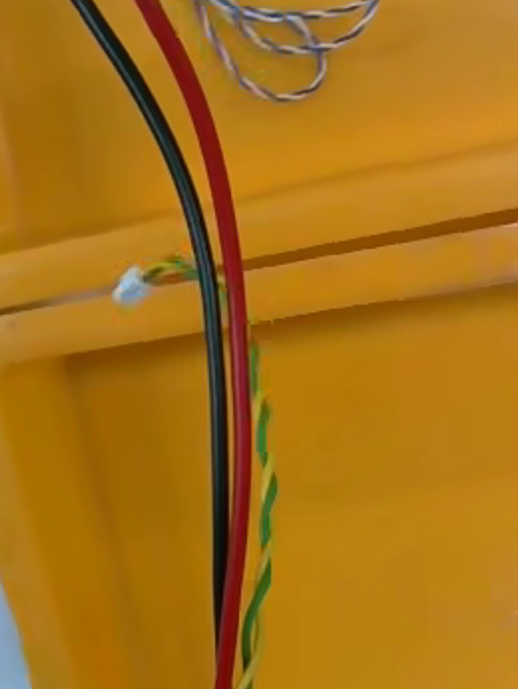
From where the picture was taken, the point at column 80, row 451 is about 303 millimetres away.
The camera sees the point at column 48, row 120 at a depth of 291 millimetres.
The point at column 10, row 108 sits 291 millimetres from the camera.
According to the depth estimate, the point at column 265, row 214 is 229 millimetres from the camera.
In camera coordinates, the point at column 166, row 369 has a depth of 302 millimetres.
